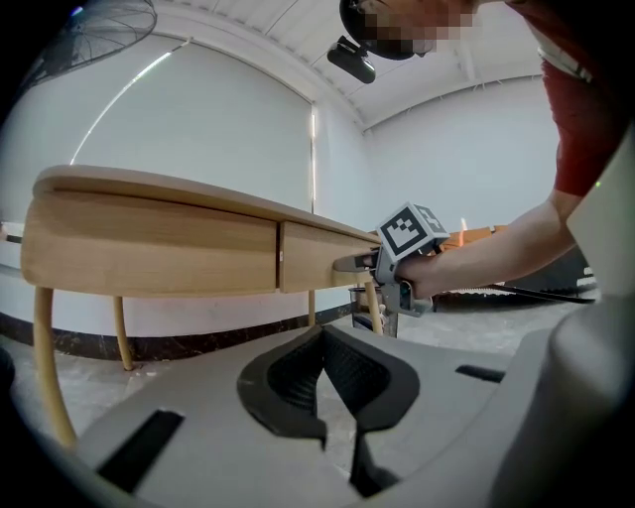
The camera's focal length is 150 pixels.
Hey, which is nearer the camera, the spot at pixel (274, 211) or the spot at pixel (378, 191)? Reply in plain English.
Closer: the spot at pixel (274, 211)

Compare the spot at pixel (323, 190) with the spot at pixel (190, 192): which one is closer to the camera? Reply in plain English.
Going with the spot at pixel (190, 192).

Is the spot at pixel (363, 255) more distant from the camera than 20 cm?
yes

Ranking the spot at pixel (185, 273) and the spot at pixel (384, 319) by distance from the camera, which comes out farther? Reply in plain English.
The farther one is the spot at pixel (384, 319).

